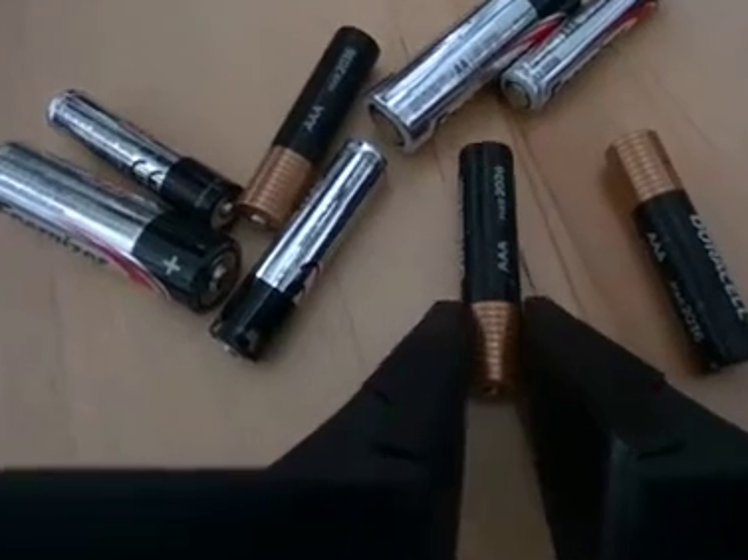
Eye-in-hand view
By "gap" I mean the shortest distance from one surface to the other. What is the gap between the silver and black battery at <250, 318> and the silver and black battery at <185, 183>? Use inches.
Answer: 0.4 inches.
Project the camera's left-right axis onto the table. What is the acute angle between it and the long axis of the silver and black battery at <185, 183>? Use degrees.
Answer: 34°.
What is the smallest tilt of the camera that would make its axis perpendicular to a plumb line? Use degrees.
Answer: 71°.
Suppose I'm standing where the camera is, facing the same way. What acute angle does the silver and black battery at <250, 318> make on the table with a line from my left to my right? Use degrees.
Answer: 57°.
